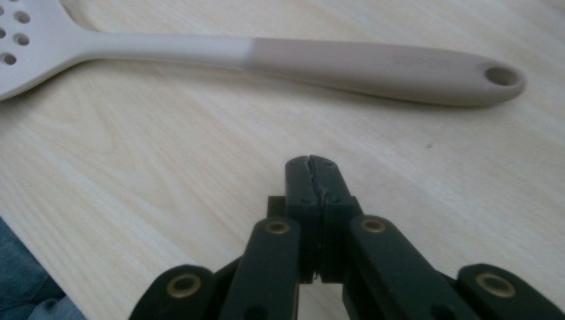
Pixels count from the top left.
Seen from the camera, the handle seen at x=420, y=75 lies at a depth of 12.8 centimeters.
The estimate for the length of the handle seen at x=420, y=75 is 12.5 centimeters.
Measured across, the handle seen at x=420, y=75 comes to 2.3 centimeters.
